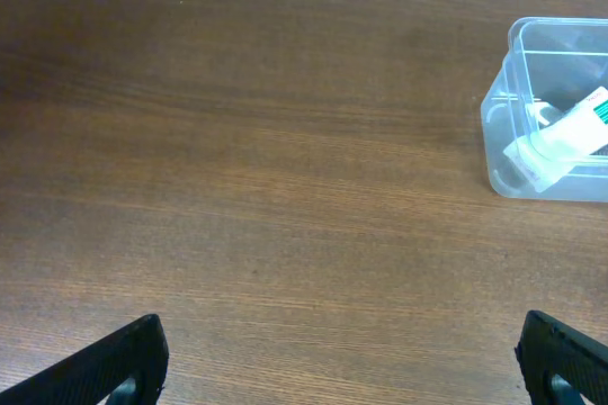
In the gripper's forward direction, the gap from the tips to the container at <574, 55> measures 29.5 cm.
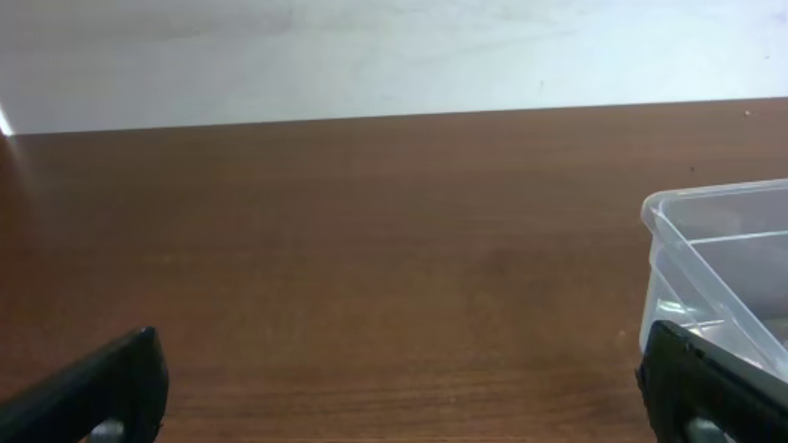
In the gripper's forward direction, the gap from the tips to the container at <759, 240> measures 17.5 cm.
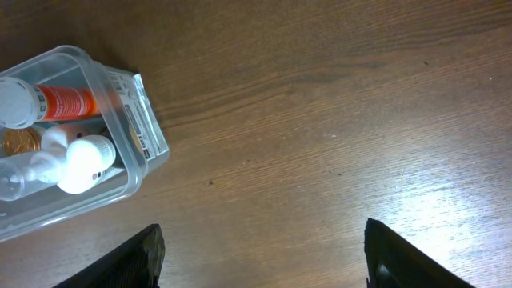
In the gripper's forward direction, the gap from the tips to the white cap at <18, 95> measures 9.6 cm.
